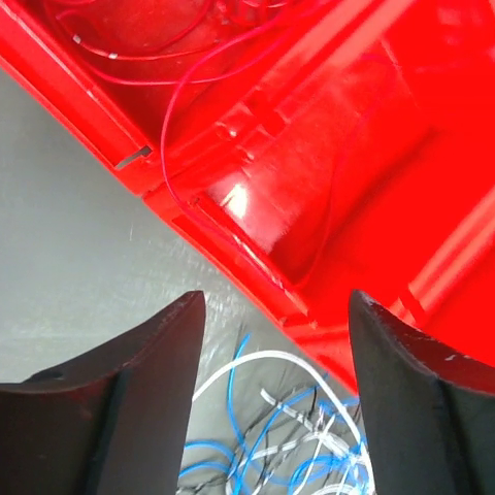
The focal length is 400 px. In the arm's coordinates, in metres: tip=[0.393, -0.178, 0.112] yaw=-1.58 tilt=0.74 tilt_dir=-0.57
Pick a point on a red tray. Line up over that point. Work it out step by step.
Red tray: pixel (350, 144)
Going straight down, the gripper lands at: (223, 259)
Gap right in the image ≈ 0.097 m
Gap up in the image ≈ 0.054 m
Image right, in the arm's axes = (cos(yaw), sin(yaw)) = (cos(-1.58), sin(-1.58)) = (-0.009, -1.000)
Image up, in the arm's axes = (-sin(yaw), cos(yaw)) = (1.000, -0.009)
Move = gap right · image right + gap up · image up = 0.097 · (-0.009, -1.000) + 0.054 · (1.000, -0.009) = (0.053, -0.097) m
Target = tip + move = (0.393, -0.178) + (0.053, -0.097) = (0.446, -0.275) m
Length of the move = √(0.053² + (-0.097)²) = 0.111 m
Lined up to begin with (within 0.02 m)? 0.111 ≥ 0.02, so no
